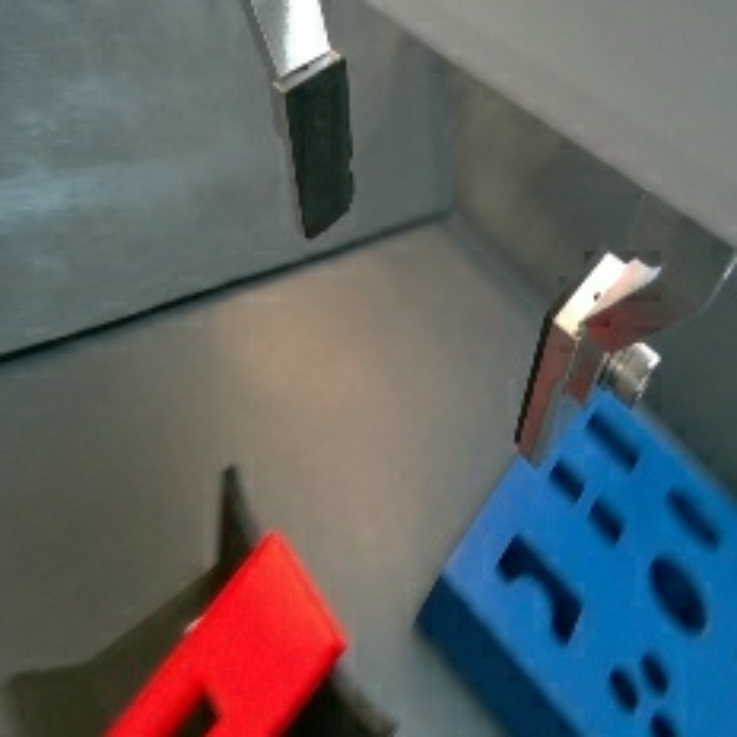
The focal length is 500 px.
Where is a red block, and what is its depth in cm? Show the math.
Location: (262, 649)
Endpoints: (178, 649), (282, 733)
Apparent size = √((282 - 178)² + (733 - 649)²) = 134 px
Actual size ≈ 5.4 cm
Depth = focal length · actual size / apparent size = 500 · 5.4 / 134 = 20.1 cm
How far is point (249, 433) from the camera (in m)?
0.347
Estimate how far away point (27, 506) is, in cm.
27.4
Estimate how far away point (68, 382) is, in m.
0.322
